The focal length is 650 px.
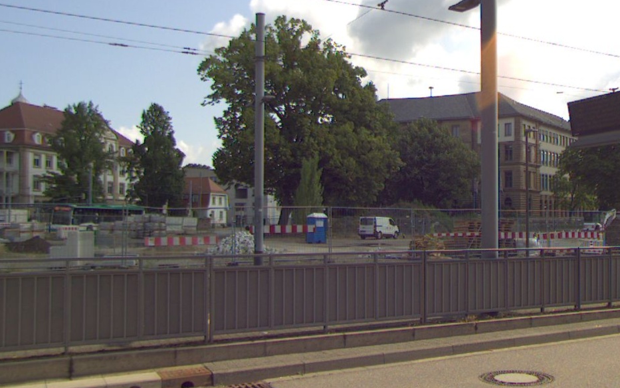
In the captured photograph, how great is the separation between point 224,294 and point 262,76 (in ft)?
207

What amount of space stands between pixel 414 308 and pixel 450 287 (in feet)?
2.06

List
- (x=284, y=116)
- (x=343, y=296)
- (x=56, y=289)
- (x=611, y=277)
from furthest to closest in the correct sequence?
(x=284, y=116)
(x=611, y=277)
(x=343, y=296)
(x=56, y=289)

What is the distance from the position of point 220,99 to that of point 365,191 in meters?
16.8

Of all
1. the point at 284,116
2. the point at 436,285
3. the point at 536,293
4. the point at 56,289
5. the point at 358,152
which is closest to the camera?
the point at 56,289

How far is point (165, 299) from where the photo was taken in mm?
7371

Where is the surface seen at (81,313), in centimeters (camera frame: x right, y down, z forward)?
(-230, 117, 707)

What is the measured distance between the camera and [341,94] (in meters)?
65.3

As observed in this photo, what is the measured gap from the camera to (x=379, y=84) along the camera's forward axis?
247 ft

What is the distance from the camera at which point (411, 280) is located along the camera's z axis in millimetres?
8565

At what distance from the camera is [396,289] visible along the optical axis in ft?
28.1

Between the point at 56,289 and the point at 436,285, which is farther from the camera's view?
the point at 436,285

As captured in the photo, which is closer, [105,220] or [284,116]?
[284,116]

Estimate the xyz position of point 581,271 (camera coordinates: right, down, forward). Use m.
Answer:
(4.27, 1.17, 9.82)

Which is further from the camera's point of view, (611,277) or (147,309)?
(611,277)

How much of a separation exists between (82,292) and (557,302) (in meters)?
6.68

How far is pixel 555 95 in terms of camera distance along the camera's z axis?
988cm

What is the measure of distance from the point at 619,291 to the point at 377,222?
48.9m

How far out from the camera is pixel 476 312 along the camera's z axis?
9227 mm

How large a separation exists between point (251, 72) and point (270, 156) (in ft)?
26.8

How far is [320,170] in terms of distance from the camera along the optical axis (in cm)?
5165

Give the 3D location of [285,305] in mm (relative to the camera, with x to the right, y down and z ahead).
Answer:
(-273, 1294, 7984)

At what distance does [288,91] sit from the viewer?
67.2 metres
